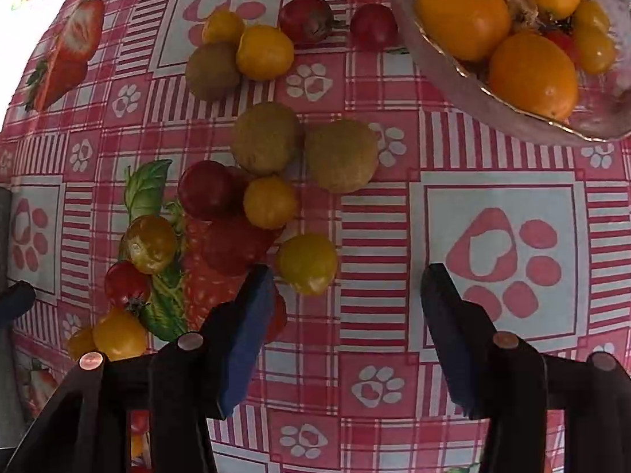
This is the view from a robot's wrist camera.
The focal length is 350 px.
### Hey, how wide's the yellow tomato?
2.2 cm

